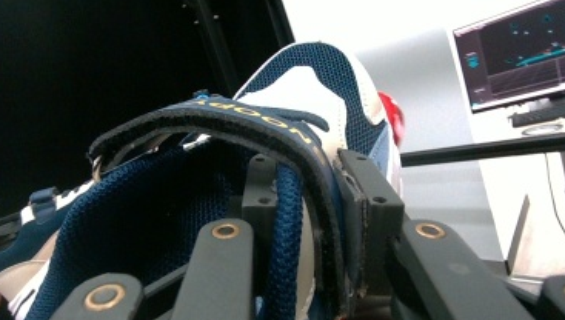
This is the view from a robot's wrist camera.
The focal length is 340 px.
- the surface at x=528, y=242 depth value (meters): 1.722
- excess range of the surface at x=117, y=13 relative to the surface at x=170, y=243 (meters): 1.182
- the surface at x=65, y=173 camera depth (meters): 1.098
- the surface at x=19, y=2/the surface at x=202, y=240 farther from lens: surface at x=19, y=2
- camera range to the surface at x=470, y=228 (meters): 1.593
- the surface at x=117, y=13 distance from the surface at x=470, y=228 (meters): 1.808
